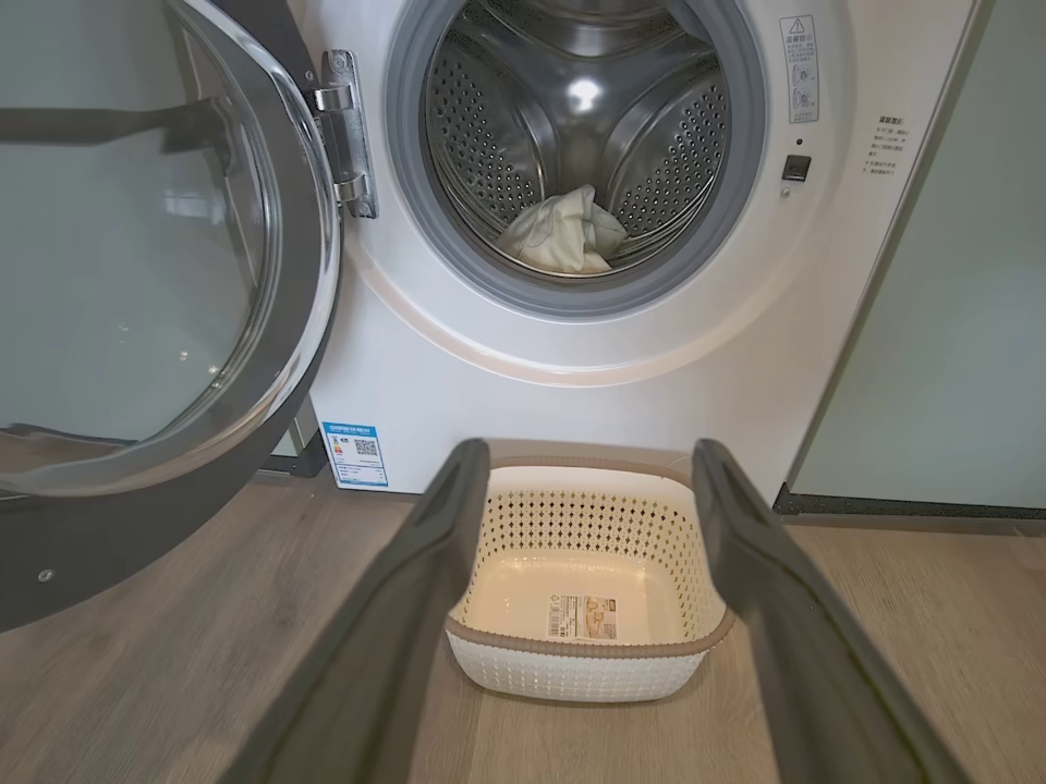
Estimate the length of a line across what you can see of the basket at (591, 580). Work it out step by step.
Real span ≈ 24.5 cm
Opposite edges: (584, 701), (598, 468)
Span in pixels = √((598 - 584)² + (701 - 468)²) = 233 px
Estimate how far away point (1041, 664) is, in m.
0.628
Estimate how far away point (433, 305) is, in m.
0.576
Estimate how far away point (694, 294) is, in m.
0.560
